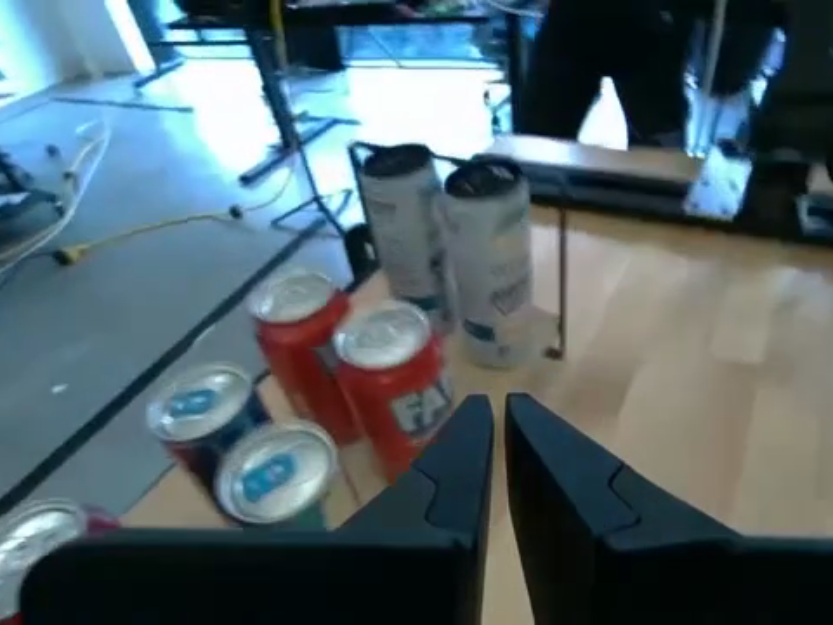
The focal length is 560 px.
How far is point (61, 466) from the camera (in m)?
1.63
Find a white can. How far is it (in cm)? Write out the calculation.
Location: (485, 184)
Opposite edges: (453, 264), (529, 262)
Span in the image = sqrt((529 - 453)**2 + (264 - 262)**2) = 76 px
Physical span ~ 5.2 cm
Depth = focal length * physical span / span in the image = 560 * 5.2 / 76 = 38.3 cm
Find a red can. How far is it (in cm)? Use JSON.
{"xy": [301, 306], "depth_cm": 34.9}
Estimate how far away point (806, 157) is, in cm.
53.6
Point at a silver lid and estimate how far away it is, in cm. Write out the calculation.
Location: (276, 471)
Opposite edges: (223, 505), (329, 439)
Span in the image = sqrt((329 - 223)**2 + (505 - 439)**2) = 125 px
Physical span ~ 5.1 cm
Depth = focal length * physical span / span in the image = 560 * 5.1 / 125 = 22.8 cm
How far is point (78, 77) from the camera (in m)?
4.80
